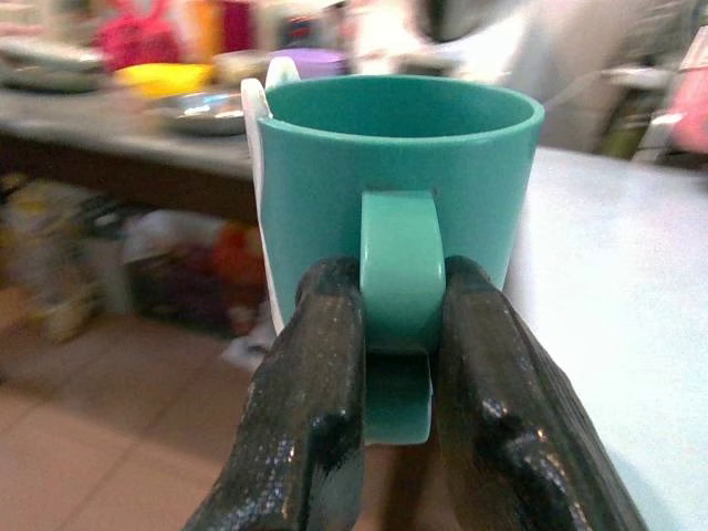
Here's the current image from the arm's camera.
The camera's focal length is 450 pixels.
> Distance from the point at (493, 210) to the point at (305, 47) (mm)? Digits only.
1077
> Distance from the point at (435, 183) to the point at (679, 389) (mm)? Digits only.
223
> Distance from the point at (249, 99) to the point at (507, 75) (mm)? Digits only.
871
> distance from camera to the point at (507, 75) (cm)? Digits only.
86.5
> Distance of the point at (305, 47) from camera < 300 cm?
Yes.
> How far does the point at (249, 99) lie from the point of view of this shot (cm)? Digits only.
11.8
